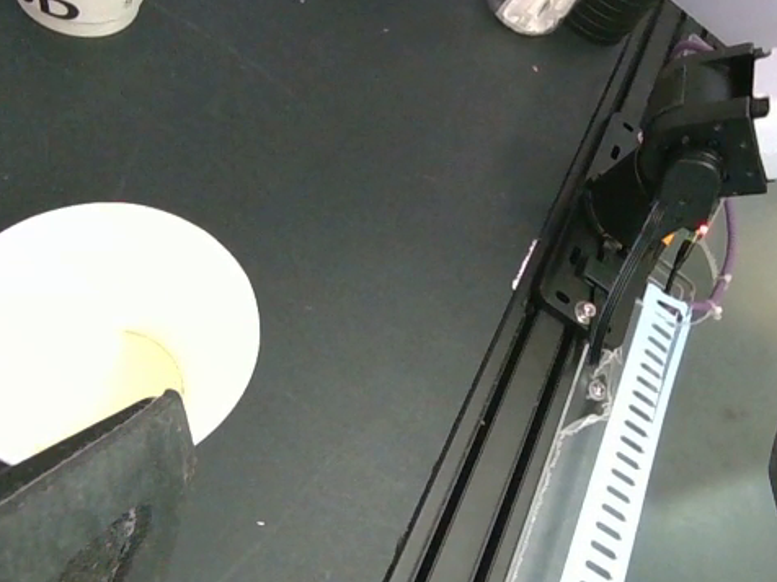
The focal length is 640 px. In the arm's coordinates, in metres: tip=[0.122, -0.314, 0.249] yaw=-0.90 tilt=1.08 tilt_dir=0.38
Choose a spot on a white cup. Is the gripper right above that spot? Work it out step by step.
White cup: pixel (95, 308)
Where the gripper would land: (227, 548)
Offset right in the picture ≈ -0.077 m
Offset up in the picture ≈ 0.083 m
Picture right, in the arm's axes = (cos(yaw), sin(yaw)) = (cos(-0.90), sin(-0.90)) = (0.622, -0.783)
Picture up, in the arm's axes = (-sin(yaw), cos(yaw)) = (0.783, 0.622)
Move = offset right * picture right + offset up * picture up = -0.077 * (0.622, -0.783) + 0.083 * (0.783, 0.622) = (0.017, 0.112) m
New position = tip + move = (0.122, -0.314) + (0.017, 0.112) = (0.139, -0.202) m
Distance to move = sqrt(0.017^2 + 0.112^2) = 0.113 m
Lined up (within 0.02 m)? 0.113 >= 0.02, so no
